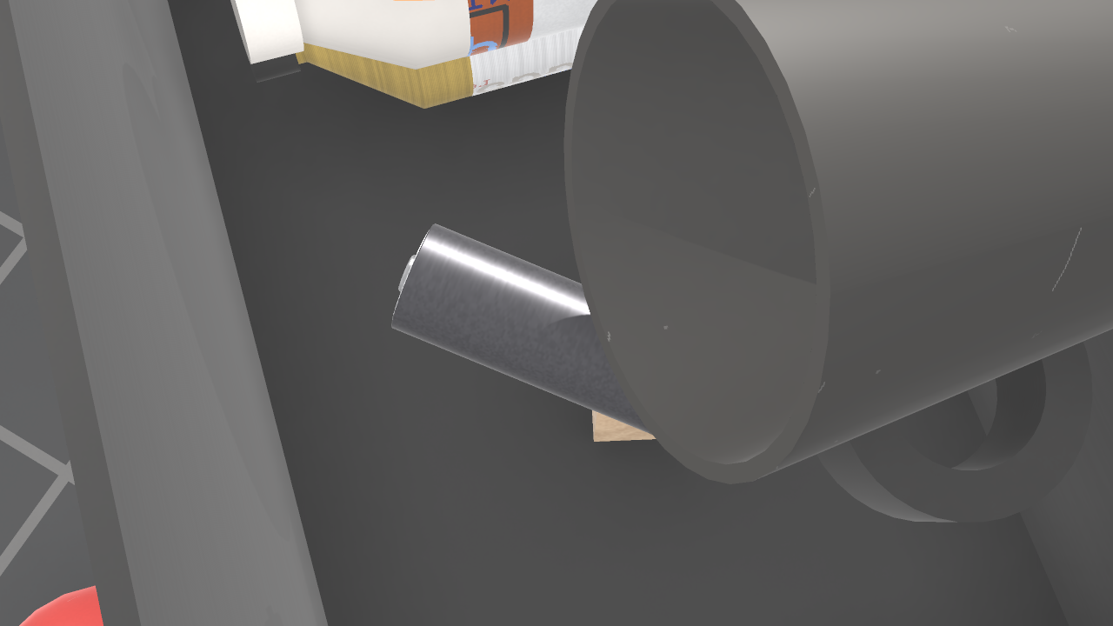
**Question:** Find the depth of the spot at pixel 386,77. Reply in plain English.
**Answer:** The spot at pixel 386,77 lies at roughly 407mm from the camera.

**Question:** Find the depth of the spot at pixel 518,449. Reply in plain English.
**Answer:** The spot at pixel 518,449 lies at roughly 407mm from the camera.

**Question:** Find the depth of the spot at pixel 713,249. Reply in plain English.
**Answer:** The spot at pixel 713,249 lies at roughly 254mm from the camera.

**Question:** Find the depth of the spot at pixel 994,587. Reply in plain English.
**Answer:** The spot at pixel 994,587 lies at roughly 394mm from the camera.

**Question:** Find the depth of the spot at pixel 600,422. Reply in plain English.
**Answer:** The spot at pixel 600,422 lies at roughly 388mm from the camera.

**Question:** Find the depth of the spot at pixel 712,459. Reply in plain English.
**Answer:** The spot at pixel 712,459 lies at roughly 220mm from the camera.

